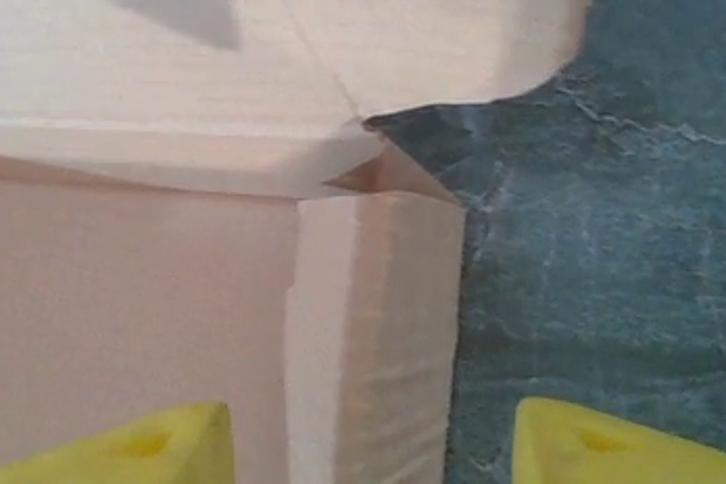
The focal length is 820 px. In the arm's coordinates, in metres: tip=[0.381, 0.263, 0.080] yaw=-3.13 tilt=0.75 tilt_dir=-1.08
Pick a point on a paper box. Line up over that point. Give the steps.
Paper box: pixel (23, 272)
Spot straight below the gripper: (506, 384)
Error right in the image ≈ -0.116 m
Error up in the image ≈ 0.022 m
Image right, in the arm's axes = (cos(yaw), sin(yaw)) = (cos(-3.13), sin(-3.13)) = (-1.000, -0.012)
Image up, in the arm's axes = (-sin(yaw), cos(yaw)) = (0.012, -1.000)
Move = error right · image right + error up · image up = -0.116 · (-1.000, -0.012) + 0.022 · (0.012, -1.000) = (0.116, -0.021) m
Target = tip + move = (0.381, 0.263) + (0.116, -0.021) = (0.497, 0.242) m
Distance to move = √(0.116² + (-0.021)²) = 0.118 m
Lined up before the move (within 0.02 m)? 0.118 ≥ 0.02, so no
